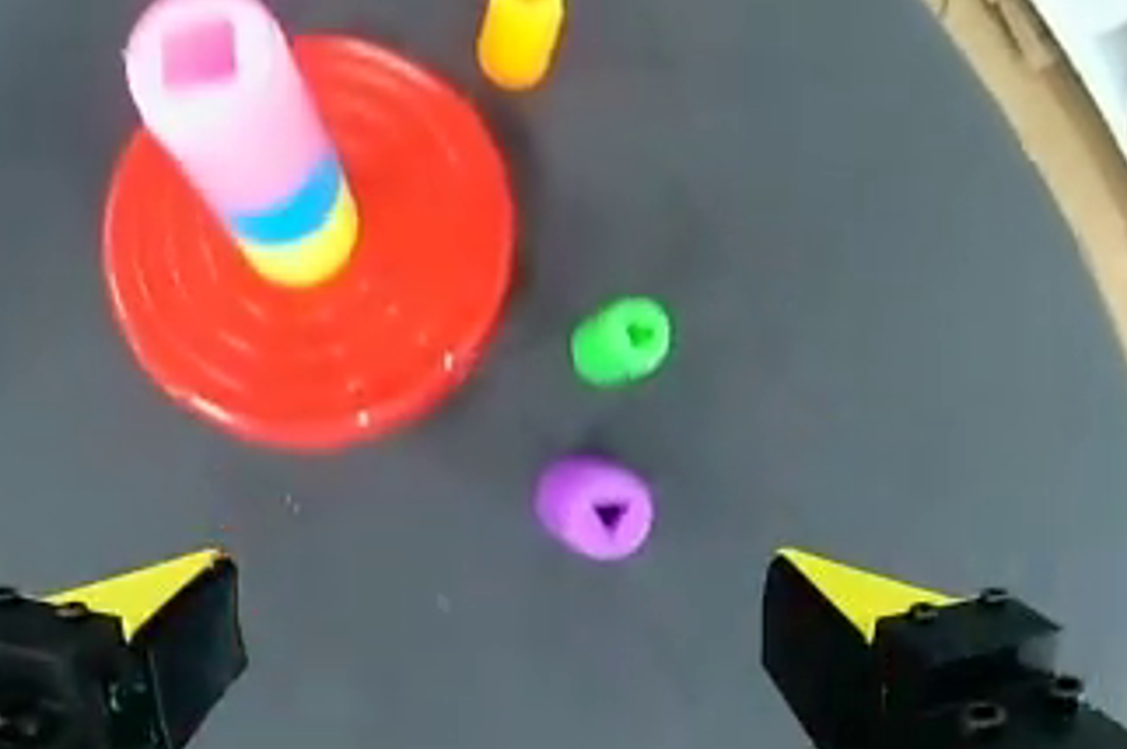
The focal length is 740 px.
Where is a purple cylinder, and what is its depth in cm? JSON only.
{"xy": [593, 505], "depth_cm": 24.9}
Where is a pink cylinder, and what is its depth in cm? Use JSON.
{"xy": [218, 92], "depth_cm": 13.7}
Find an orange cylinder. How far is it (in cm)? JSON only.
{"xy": [523, 15], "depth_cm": 27.5}
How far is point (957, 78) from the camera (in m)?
0.364
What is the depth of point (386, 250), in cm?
28.2
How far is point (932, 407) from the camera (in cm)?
33.1
